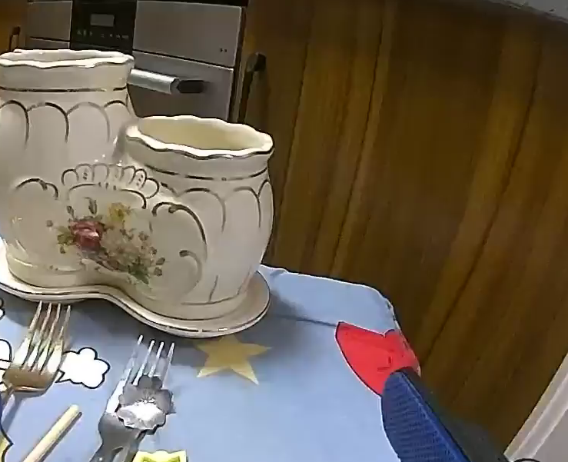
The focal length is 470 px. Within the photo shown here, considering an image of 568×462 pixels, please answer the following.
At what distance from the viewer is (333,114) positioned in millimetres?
468

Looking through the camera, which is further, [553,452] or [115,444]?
[553,452]

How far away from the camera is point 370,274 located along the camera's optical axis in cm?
48.1

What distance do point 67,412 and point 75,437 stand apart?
0.015 m

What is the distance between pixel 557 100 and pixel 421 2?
0.147 m

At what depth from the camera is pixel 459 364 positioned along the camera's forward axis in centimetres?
43.6

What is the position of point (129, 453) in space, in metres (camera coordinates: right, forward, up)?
(-0.065, 0.186, -0.100)

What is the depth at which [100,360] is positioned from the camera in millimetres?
238

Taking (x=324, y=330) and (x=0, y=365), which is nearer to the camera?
(x=0, y=365)

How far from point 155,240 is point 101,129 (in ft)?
0.212

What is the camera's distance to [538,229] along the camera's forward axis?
1.205 feet

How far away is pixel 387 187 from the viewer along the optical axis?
1.480 feet

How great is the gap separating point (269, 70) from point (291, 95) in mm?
40

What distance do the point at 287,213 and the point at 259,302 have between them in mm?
254

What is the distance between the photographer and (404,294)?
462 mm

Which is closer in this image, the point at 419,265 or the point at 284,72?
the point at 419,265

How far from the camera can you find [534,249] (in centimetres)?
37.2

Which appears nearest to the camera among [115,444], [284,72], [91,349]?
[115,444]

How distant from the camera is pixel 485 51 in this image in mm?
362

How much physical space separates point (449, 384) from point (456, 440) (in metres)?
0.398

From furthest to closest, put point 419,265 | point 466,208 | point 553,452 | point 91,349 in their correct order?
1. point 419,265
2. point 466,208
3. point 553,452
4. point 91,349

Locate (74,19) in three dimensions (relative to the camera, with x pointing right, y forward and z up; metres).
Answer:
(-0.341, 0.693, 0.368)

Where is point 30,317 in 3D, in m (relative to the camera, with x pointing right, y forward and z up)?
(-0.153, 0.255, -0.053)
